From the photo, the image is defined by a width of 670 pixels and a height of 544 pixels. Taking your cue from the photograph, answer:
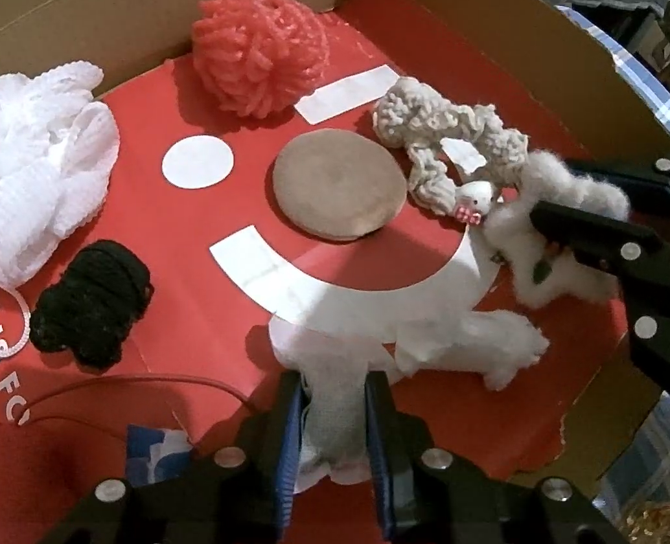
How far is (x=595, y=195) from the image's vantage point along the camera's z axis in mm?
123

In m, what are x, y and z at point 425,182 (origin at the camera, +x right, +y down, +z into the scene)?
(0.037, -0.037, 0.159)

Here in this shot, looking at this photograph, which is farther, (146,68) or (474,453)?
(146,68)

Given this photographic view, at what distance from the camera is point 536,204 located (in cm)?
13.8

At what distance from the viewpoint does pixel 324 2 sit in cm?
20.9

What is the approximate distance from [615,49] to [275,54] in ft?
1.154

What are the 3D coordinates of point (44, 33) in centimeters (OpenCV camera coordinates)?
(-13.1, -11.0, 11.9)

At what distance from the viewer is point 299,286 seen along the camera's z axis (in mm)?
143

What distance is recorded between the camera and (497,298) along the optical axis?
0.502ft

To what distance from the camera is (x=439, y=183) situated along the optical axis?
15.6 cm

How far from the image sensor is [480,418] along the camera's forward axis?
130mm

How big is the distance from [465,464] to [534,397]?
0.256 feet

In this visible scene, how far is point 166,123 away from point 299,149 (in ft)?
0.225

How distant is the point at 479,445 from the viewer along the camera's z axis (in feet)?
0.411

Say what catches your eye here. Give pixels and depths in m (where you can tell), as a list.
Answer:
- white mesh pouf [2,177]
- coral pouf [258,54]: 0.132 m
- black yarn ball [92,300]: 0.104 m
- grey-white chenille scrunchie [437,138]: 0.153 m

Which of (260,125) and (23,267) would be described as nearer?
(23,267)

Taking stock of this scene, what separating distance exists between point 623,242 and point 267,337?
12.6cm

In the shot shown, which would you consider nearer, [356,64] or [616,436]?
[616,436]
